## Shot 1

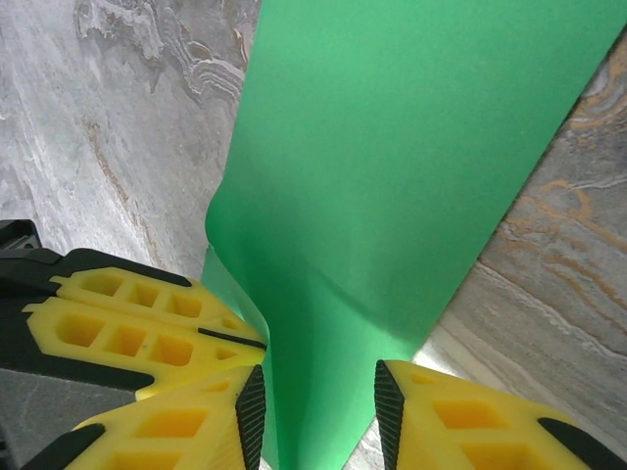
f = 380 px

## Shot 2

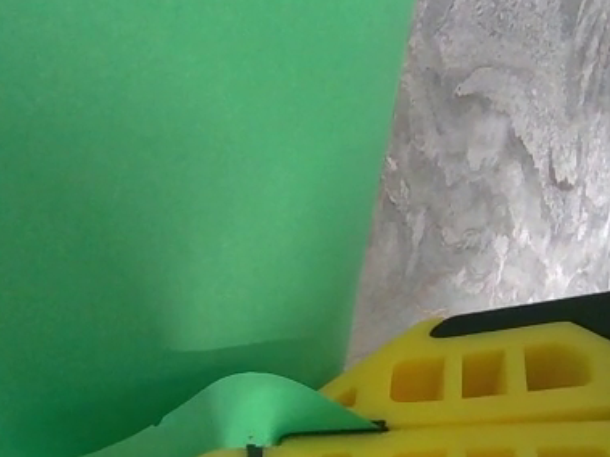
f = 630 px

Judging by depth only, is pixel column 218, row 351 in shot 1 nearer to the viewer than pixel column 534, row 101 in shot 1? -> Nope.
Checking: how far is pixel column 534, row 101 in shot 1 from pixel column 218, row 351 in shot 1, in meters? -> That's roughly 0.098 meters.
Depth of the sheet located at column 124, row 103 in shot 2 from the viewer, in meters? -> Roughly 0.079 meters from the viewpoint.
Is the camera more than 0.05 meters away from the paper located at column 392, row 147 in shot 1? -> Yep.
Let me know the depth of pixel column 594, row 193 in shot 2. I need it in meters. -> Somewhere near 0.278 meters.
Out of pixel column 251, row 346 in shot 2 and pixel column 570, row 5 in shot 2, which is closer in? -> Pixel column 251, row 346 in shot 2 is nearer the lens.
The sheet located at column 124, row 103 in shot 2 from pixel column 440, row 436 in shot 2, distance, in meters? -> My estimate is 0.074 meters.
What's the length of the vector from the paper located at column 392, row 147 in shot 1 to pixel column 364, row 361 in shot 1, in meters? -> Somewhere around 0.065 meters.
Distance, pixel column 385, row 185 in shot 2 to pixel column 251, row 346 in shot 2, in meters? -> About 0.047 meters apart.
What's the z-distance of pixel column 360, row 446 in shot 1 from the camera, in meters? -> Around 0.126 meters.
